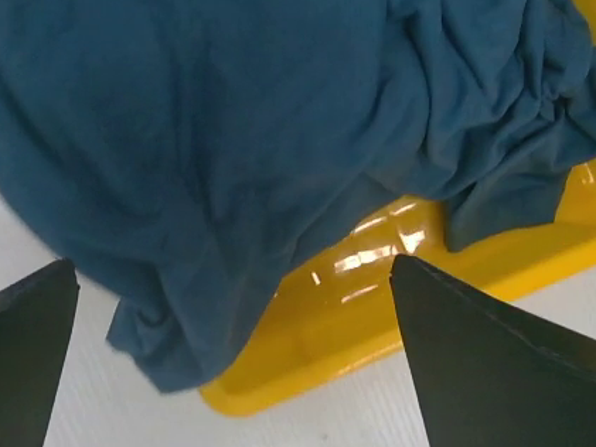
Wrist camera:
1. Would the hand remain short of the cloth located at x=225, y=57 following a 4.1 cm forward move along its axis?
yes
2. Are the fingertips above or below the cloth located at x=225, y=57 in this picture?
below
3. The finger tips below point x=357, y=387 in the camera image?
no
